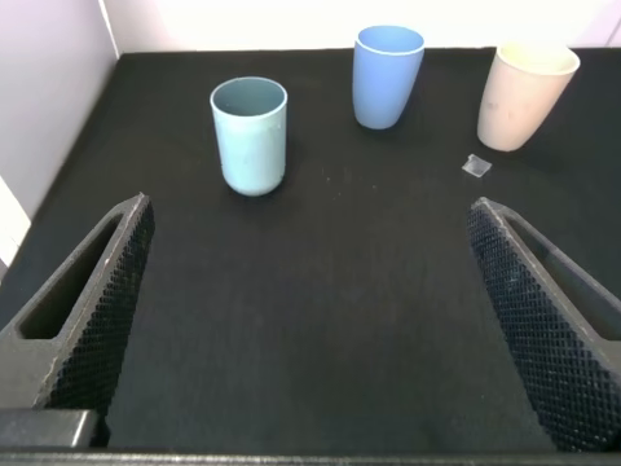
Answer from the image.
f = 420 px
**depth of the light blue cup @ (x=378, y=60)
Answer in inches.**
17.4 in.

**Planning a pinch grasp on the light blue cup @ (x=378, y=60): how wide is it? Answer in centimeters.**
6.8 cm.

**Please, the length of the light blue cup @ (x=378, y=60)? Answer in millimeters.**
114 mm.

